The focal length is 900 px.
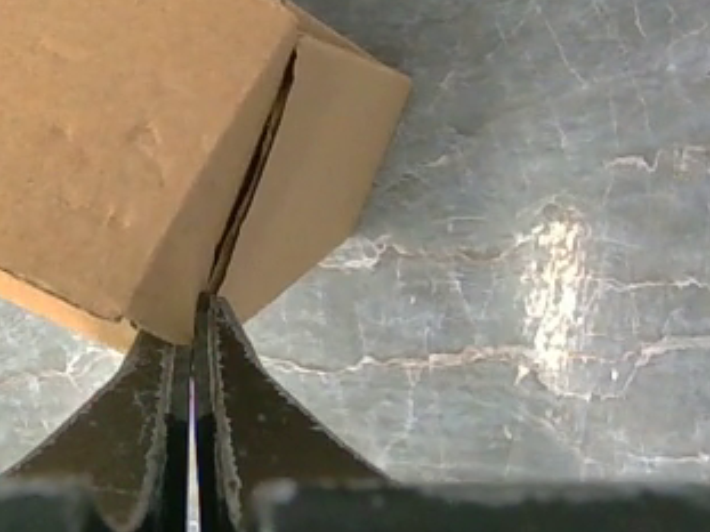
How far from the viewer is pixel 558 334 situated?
1.054ft

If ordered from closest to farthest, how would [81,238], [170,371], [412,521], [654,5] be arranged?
[412,521] < [170,371] < [81,238] < [654,5]

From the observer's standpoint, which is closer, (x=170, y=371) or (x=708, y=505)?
(x=708, y=505)

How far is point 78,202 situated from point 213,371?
0.135 feet

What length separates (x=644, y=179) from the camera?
31.1 centimetres

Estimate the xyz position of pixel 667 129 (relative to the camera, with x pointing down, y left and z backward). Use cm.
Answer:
(-4.5, -10.0, -30.8)

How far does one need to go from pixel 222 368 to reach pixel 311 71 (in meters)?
0.076

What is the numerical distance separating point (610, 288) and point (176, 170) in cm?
21.3

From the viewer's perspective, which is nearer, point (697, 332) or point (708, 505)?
point (708, 505)

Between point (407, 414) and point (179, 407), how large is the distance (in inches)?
9.38

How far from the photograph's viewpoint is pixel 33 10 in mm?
152

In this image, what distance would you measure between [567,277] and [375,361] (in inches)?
2.84

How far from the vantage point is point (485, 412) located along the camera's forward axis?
0.328 m

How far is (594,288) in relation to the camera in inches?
12.51

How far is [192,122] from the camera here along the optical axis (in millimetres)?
140

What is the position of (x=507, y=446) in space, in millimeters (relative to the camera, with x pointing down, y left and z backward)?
(62, -52, -328)

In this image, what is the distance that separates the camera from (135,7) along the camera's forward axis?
151 mm

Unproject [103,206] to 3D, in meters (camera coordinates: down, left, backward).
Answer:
(-0.009, 0.039, -0.134)

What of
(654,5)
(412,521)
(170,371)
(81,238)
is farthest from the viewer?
(654,5)

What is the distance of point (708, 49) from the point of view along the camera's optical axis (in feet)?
0.996

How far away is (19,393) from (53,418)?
0.059ft

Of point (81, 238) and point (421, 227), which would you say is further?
point (421, 227)

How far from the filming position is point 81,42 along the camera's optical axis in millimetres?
148
